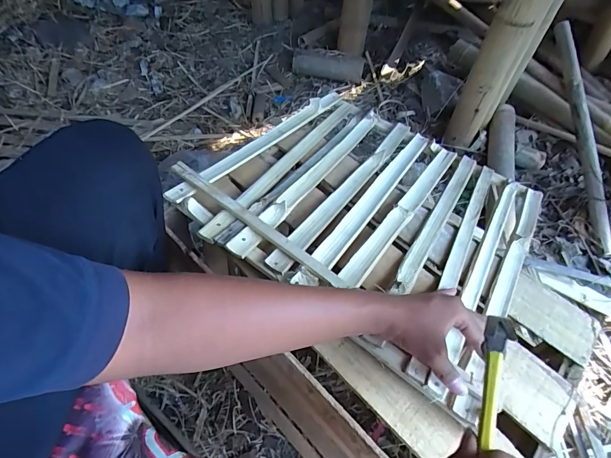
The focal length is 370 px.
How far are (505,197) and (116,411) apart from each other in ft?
2.32

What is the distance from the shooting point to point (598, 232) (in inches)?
39.59

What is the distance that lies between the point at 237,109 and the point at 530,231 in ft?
3.08

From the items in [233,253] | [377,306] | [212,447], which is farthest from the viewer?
[212,447]

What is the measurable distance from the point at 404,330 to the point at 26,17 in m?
1.60

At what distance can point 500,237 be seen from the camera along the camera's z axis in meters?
0.61

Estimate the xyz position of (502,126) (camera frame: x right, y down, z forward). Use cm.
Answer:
(60.2, -31.2, 112.2)

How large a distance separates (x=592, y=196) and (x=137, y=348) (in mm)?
1185

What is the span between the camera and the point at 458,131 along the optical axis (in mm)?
1125

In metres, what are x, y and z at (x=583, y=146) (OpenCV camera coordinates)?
(0.785, -0.235, 1.038)

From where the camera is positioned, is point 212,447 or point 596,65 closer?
point 212,447

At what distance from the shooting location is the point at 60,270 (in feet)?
0.86

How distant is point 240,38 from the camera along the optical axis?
1.47 m

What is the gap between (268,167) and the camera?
25.17 inches

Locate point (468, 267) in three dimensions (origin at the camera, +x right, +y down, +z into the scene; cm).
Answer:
(24.5, 5.8, 55.4)

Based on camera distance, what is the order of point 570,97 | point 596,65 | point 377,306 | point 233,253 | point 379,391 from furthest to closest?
point 596,65 > point 570,97 > point 233,253 > point 379,391 > point 377,306

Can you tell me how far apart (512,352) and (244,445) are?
507mm

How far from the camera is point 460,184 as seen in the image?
27.07 inches

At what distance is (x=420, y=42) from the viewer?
148.7cm

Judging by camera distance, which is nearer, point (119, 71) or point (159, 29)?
point (119, 71)

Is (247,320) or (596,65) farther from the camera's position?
(596,65)

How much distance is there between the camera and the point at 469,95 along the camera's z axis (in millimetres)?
1058

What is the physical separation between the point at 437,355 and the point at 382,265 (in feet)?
0.56
